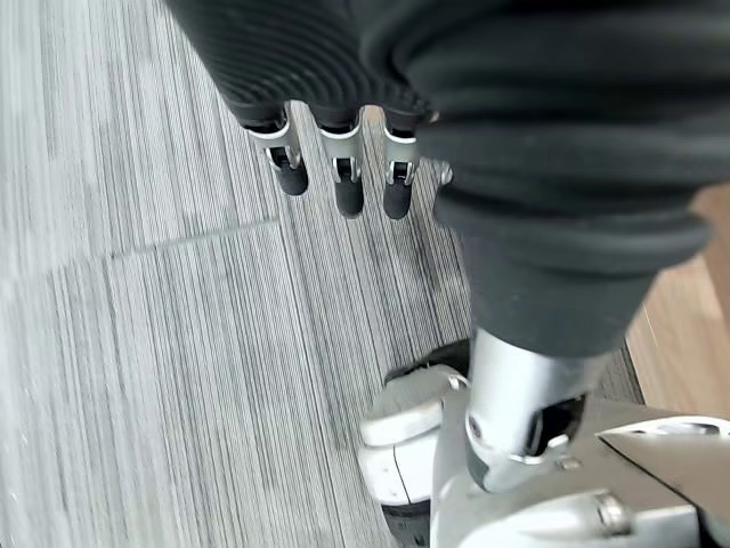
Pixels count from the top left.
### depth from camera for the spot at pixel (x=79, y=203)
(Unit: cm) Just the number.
58.0

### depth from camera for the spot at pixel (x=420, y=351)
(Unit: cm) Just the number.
51.8

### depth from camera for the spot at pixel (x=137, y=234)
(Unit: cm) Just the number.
56.8

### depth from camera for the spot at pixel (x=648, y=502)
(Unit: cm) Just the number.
10.1

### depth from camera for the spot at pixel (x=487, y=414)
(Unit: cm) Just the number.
8.8

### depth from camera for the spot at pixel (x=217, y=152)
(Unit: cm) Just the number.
57.8

